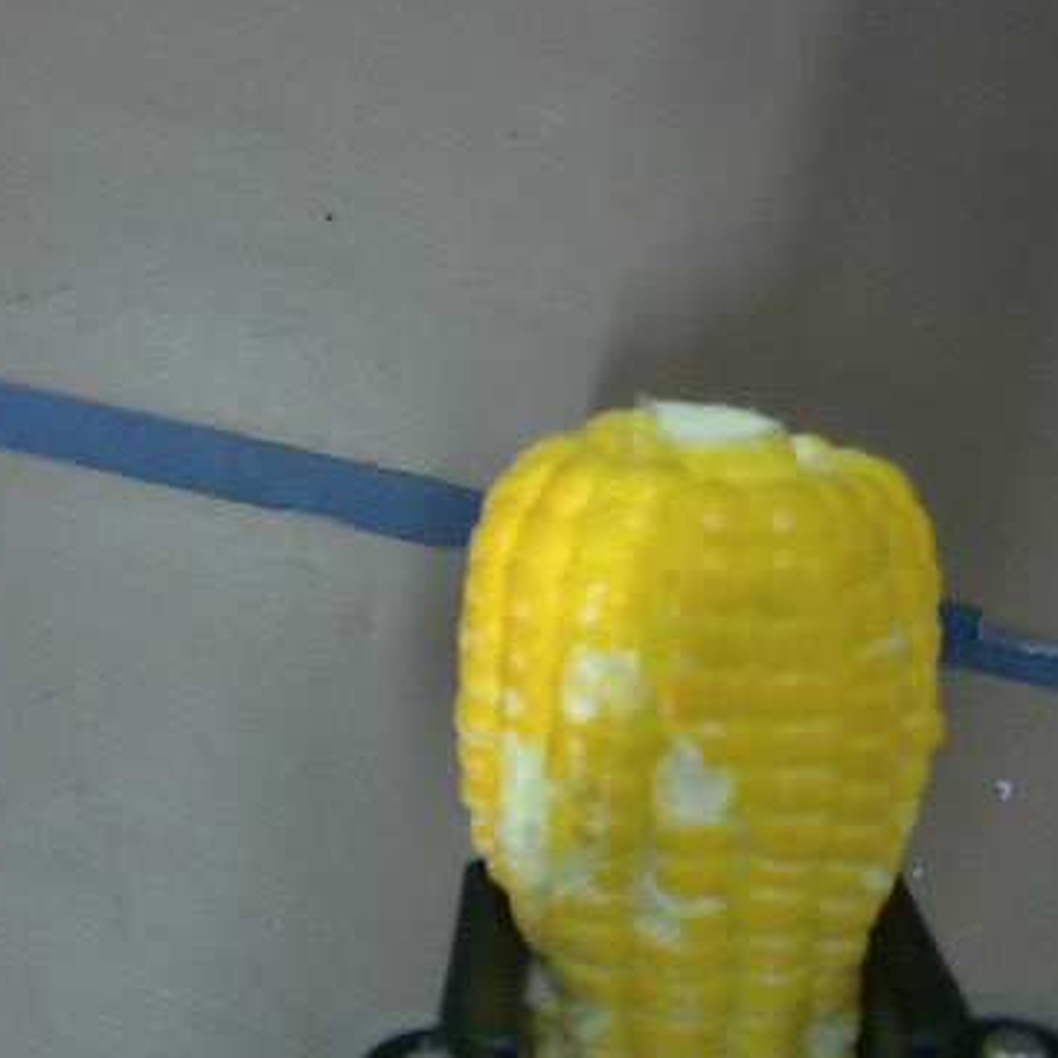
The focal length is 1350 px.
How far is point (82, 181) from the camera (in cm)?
19.2
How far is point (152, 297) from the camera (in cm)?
19.5
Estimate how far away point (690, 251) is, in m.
0.197
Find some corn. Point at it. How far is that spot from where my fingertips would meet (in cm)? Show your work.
Where the fingertips would meet: at (676, 942), depth ≈ 16.0 cm
Corn: at (696, 713), depth ≈ 13.3 cm
Forward = object depth - fingertip depth = 13.3 - 16.0 = -2.7 cm
Right of the fingertips ≈ 0.0 cm
Down from the fingertips ≈ -3.2 cm
Straight-line distance = √(forward² + right² + down²) = √((-2.7)² + 0.0² + (-3.2)²) = 4.2 cm
